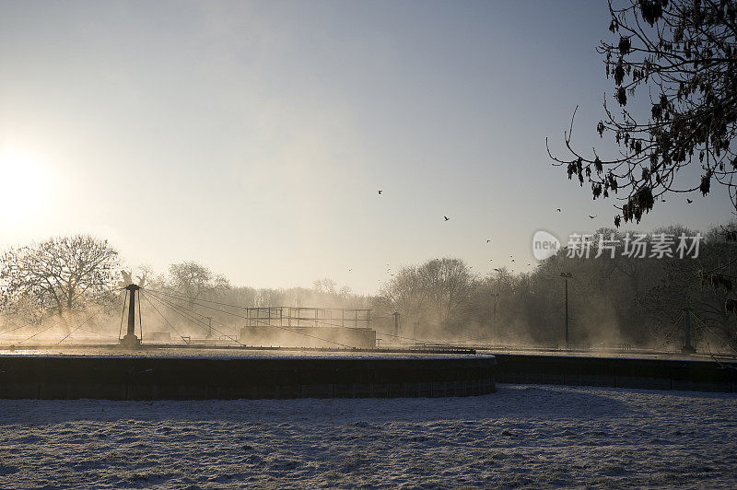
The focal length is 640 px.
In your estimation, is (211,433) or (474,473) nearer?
(474,473)

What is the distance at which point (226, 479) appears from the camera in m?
8.08

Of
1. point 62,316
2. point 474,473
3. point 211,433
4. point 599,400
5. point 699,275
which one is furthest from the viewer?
point 62,316

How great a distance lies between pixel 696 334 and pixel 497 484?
4631 cm

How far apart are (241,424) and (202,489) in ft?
13.8

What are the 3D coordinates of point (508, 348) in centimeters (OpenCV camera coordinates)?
(1035, 763, 4706)

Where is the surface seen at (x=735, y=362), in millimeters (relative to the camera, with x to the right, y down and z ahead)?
(11797, 3775, 20531)

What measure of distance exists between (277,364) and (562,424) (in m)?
6.58

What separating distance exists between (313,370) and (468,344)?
46.1 m

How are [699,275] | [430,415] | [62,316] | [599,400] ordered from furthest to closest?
1. [62,316]
2. [599,400]
3. [430,415]
4. [699,275]

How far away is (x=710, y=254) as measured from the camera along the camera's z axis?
4728 centimetres

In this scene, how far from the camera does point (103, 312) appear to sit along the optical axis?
53.4m

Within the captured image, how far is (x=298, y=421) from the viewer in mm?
12180

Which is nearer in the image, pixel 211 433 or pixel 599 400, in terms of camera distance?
pixel 211 433

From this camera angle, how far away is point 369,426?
1170cm

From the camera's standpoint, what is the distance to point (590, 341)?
6712 centimetres

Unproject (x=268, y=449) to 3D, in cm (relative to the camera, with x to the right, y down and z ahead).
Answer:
(-152, 312, 973)

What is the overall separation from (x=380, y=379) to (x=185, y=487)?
863 cm

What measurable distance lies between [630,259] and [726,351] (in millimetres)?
29875

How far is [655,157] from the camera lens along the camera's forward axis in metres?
7.08

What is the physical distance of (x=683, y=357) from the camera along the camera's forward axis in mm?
36625

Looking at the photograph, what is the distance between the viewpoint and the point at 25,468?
8.36 metres
